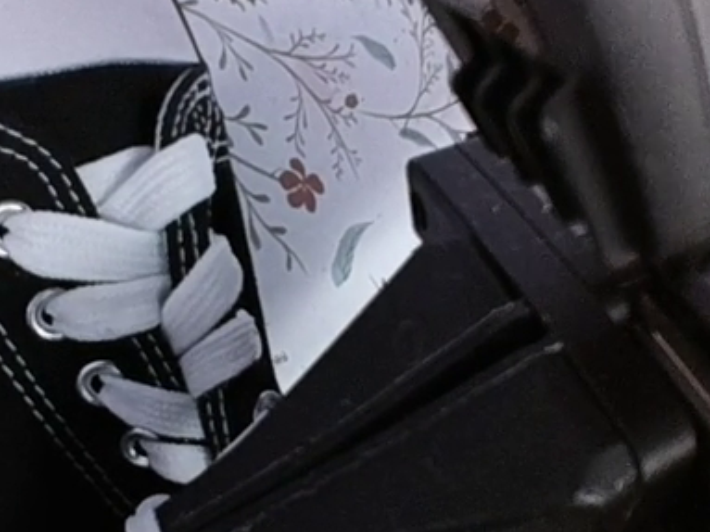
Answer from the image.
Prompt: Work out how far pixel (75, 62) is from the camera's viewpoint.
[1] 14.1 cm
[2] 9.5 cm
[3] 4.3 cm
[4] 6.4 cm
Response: 2

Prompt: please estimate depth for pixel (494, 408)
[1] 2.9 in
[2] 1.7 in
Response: 1

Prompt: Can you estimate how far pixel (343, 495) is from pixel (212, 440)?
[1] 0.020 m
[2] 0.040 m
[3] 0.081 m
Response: 2

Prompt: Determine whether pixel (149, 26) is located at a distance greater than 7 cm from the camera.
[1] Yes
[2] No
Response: 1

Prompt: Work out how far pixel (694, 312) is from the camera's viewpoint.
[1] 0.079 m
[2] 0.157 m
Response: 1

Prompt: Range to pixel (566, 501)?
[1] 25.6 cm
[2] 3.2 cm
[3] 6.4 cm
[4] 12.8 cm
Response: 3

